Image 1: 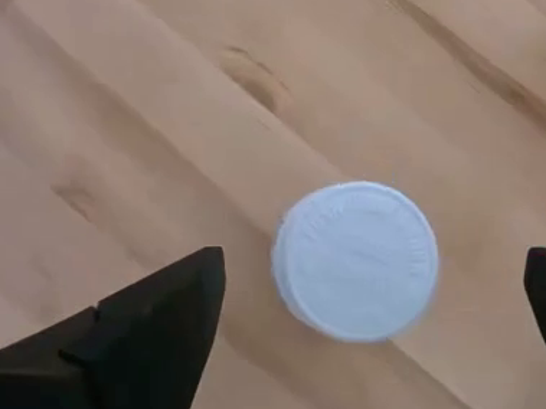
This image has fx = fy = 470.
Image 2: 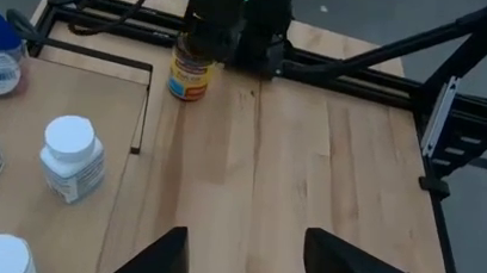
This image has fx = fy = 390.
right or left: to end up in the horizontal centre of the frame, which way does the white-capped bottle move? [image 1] left
